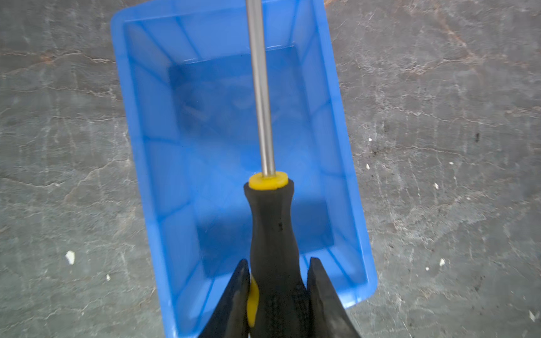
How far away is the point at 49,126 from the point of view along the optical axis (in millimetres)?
183

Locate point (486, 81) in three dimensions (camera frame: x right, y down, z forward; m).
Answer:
(0.219, -0.082, 0.197)

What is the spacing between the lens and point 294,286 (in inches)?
2.82

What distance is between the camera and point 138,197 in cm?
18.7

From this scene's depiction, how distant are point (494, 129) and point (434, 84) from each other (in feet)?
0.251

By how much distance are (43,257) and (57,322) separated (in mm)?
52

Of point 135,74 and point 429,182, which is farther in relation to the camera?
point 429,182

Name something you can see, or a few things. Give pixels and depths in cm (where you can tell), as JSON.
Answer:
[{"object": "screwdriver", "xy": [273, 228]}, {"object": "bin", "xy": [150, 170], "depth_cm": 13.0}]

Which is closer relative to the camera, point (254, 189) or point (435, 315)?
point (254, 189)

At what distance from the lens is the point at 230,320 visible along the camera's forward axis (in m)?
0.067

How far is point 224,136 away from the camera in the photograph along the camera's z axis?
184 millimetres

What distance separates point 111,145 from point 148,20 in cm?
10.7

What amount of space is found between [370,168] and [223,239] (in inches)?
5.77

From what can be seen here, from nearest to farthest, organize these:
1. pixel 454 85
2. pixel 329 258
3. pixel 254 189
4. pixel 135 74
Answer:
1. pixel 254 189
2. pixel 135 74
3. pixel 329 258
4. pixel 454 85

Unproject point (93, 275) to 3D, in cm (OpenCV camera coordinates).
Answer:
(-14.8, 8.3, 18.8)

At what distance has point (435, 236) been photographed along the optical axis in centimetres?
19.9

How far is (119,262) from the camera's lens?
0.188m

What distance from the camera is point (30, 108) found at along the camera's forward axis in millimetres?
182
